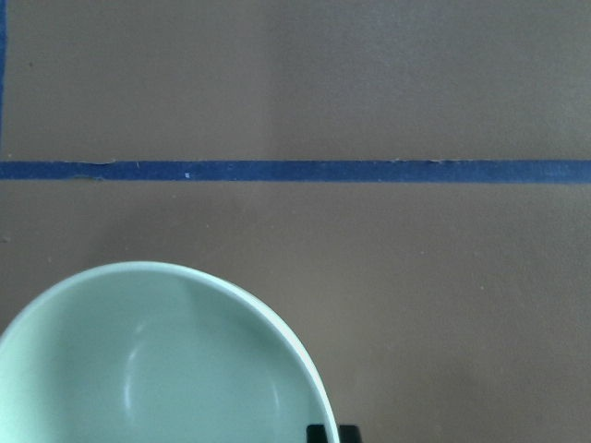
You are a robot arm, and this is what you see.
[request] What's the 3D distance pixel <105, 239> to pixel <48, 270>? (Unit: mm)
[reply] 36
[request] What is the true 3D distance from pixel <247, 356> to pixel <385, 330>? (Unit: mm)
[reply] 63
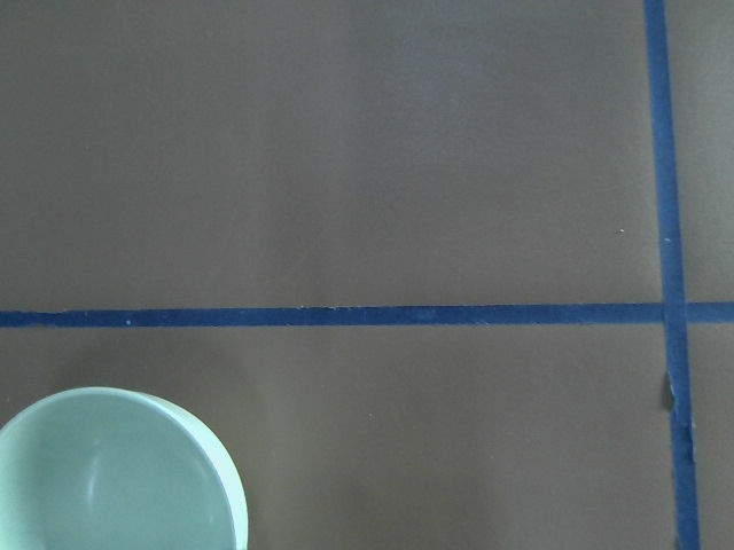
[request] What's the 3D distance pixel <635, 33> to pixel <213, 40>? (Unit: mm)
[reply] 231
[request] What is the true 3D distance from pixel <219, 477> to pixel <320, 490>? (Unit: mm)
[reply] 59
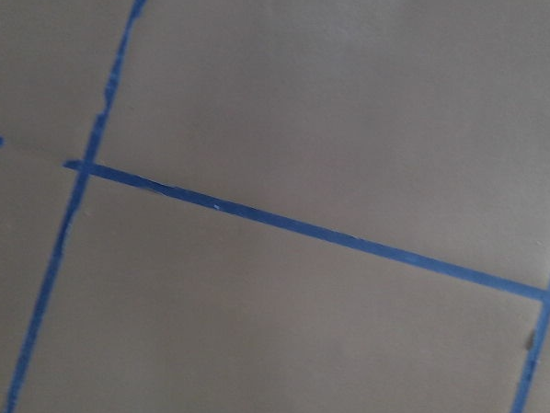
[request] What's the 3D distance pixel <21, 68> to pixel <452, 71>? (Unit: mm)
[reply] 356
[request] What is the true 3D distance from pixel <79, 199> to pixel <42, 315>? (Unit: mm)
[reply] 98
